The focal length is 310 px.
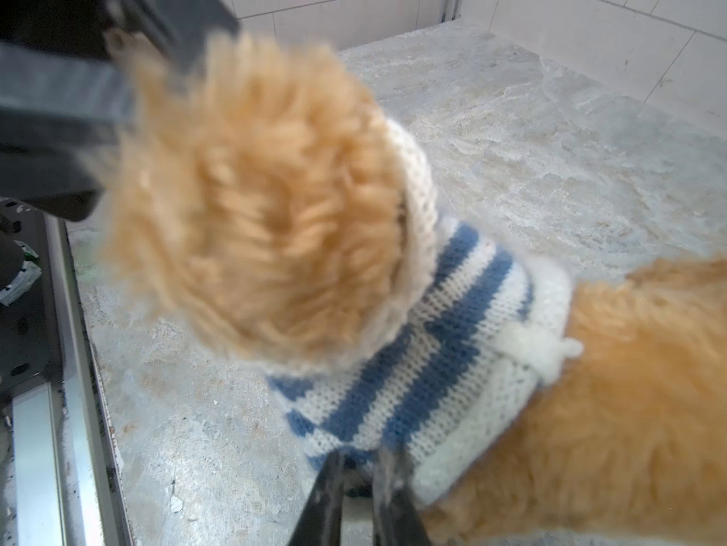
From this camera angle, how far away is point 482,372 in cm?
7.3

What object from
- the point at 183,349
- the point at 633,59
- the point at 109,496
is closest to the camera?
the point at 109,496

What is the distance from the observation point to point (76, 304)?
242 millimetres

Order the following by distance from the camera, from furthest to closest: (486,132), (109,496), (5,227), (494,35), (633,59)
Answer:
(494,35) > (633,59) > (486,132) > (5,227) > (109,496)

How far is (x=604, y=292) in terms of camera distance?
92mm

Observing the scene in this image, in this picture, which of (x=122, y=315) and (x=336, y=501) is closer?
(x=336, y=501)

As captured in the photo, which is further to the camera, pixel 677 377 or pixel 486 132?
pixel 486 132

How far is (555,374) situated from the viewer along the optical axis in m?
0.071

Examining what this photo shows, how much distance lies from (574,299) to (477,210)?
24.5 cm

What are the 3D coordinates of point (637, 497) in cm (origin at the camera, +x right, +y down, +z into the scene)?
(7.2, 5.5, 8.0)

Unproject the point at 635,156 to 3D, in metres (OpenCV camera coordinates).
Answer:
(0.320, -0.127, 0.386)

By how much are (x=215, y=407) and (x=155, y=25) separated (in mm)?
200

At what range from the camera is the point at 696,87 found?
17.55 inches

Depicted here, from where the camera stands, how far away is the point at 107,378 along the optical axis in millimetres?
206

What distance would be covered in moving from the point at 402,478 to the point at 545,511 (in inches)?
1.86

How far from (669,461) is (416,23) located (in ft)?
2.561

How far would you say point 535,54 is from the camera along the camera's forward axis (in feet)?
1.809

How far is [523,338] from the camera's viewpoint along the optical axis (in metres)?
0.072

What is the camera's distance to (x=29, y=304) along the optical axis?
0.223 meters

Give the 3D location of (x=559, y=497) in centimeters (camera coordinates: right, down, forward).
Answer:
(5.5, 5.9, 8.5)

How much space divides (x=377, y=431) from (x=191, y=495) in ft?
0.531

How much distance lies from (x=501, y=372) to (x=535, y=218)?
29.1cm

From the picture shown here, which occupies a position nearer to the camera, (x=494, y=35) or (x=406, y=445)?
(x=406, y=445)
